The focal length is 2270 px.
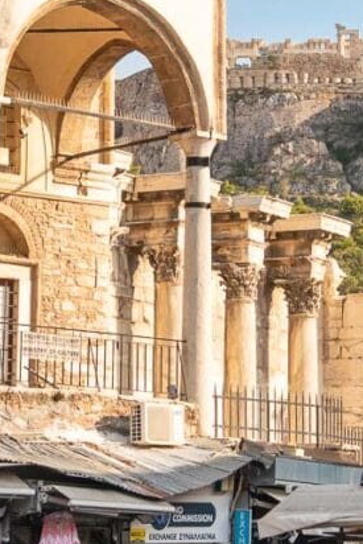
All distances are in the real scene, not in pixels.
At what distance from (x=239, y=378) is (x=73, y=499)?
10336 mm

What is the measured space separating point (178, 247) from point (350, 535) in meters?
8.25

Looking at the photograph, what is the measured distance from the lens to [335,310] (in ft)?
120

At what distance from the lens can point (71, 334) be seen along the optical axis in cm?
2728

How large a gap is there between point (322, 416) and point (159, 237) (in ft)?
13.1

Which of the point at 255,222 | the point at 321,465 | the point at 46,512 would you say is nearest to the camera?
the point at 46,512

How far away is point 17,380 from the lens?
25908 mm

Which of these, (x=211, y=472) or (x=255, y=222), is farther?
(x=255, y=222)

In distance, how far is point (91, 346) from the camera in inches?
1063

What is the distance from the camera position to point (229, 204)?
31871 millimetres

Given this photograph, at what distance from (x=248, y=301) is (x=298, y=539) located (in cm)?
922

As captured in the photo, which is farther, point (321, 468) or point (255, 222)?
point (255, 222)

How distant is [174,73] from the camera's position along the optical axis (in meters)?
26.1

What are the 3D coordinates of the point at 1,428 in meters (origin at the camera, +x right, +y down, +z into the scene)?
(-1.85, 1.62, 23.52)

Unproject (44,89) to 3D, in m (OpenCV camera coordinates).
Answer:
(-1.69, -2.25, 27.97)

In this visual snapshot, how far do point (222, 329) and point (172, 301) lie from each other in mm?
2339

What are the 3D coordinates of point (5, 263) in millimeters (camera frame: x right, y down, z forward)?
(-2107, -104, 27289)

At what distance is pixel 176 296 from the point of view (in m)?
30.4

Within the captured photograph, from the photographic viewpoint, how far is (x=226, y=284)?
105 ft

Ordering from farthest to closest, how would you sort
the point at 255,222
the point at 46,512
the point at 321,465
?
1. the point at 255,222
2. the point at 321,465
3. the point at 46,512

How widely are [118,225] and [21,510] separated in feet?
26.3

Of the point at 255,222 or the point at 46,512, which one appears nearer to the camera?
the point at 46,512

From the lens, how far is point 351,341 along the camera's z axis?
36433 millimetres
